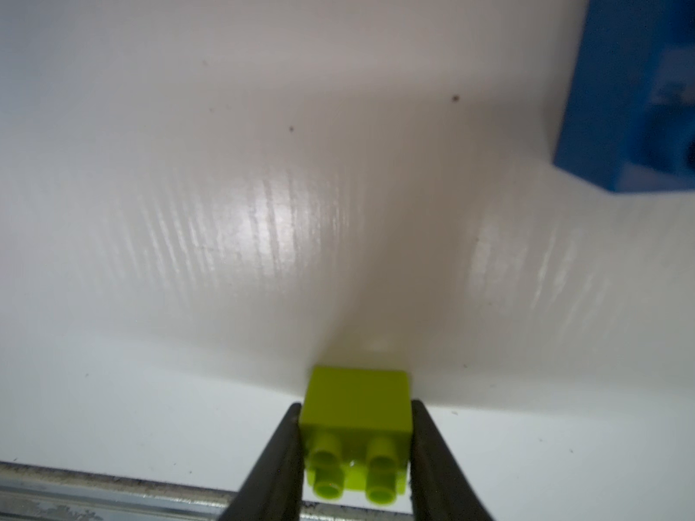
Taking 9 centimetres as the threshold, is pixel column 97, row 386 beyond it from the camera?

Yes.

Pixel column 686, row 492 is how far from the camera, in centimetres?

11.8 centimetres.

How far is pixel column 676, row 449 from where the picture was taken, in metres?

0.108 metres.

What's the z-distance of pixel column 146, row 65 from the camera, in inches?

2.5 inches.

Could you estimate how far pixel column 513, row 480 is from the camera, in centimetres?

12.3 centimetres.

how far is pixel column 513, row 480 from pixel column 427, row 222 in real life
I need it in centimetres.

11.6 centimetres.

